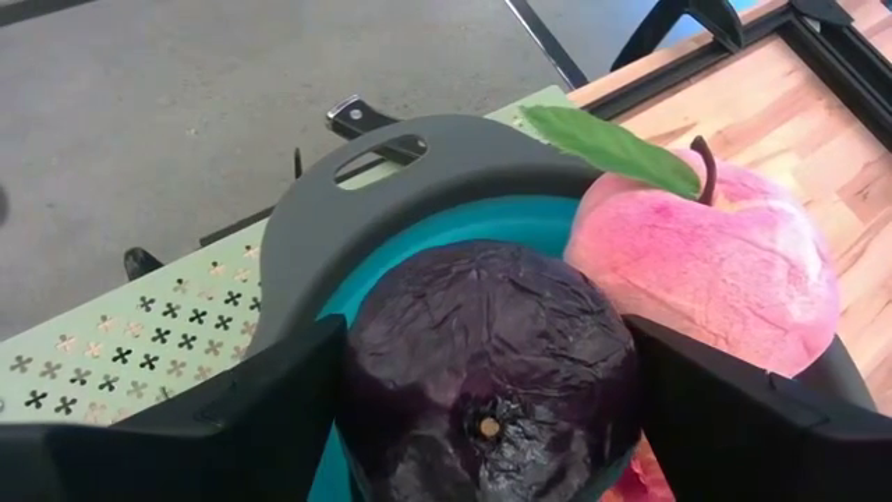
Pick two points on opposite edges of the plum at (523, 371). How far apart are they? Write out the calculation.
Physical size ~ 5.6 cm
Endpoints: (344, 371), (636, 371)
Size in pixels = 636 - 344 = 292 px
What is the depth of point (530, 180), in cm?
15.4
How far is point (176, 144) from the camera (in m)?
1.163
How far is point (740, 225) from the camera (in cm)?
11.5
